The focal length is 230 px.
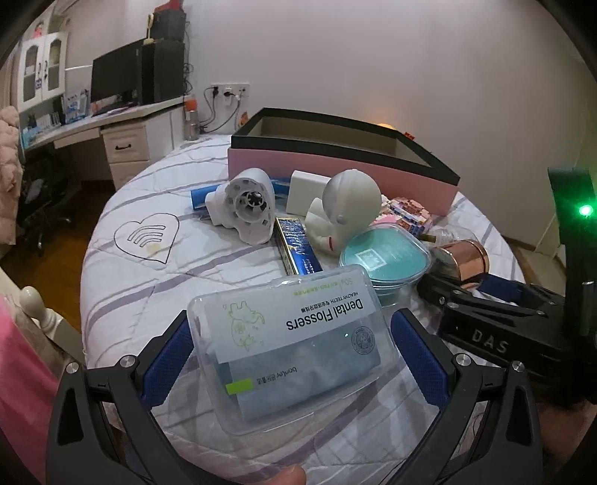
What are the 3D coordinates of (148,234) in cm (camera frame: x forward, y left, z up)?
(16.7, 12.2, 1.0)

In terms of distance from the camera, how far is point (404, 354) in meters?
0.089

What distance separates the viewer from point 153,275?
138mm

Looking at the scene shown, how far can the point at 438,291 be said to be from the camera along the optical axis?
12.8 centimetres

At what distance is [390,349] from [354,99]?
1.420m

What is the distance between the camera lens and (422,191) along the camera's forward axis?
23.8cm

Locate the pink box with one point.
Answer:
(335, 168)

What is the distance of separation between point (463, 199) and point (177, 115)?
135.2 cm

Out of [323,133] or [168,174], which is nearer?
[168,174]

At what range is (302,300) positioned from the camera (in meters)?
0.095

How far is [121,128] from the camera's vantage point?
75.5 centimetres

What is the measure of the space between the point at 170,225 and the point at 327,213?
0.132 m

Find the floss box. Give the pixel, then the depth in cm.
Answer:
(289, 358), 8.2 cm

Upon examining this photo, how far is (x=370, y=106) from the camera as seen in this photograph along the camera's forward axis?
1.152 meters

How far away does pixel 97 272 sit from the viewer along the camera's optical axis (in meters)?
0.131

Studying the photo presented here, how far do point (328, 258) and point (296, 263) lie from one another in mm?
34

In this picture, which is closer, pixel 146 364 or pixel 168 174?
pixel 146 364

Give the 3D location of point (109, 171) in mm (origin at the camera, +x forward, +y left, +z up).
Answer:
(1469, 1622, 659)

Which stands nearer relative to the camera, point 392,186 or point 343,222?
point 343,222
